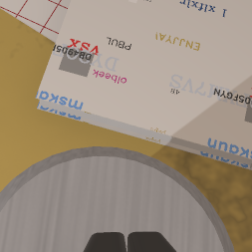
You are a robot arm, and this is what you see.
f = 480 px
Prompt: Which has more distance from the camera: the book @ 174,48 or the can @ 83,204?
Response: the book

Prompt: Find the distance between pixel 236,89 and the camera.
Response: 258 millimetres

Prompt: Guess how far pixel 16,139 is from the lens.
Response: 247 millimetres

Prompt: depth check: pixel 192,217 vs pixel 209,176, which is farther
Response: pixel 209,176

